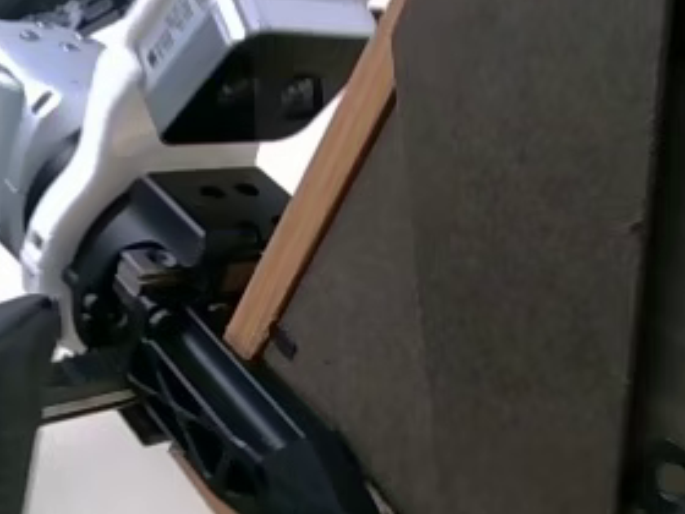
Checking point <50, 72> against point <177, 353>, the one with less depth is point <177, 353>.
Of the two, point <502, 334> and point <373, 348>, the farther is point <373, 348>.
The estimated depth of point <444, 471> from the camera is 167 millimetres.
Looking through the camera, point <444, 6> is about 147 millimetres away.
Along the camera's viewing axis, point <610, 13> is 127 millimetres out.
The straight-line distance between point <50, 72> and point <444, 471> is 148 millimetres.
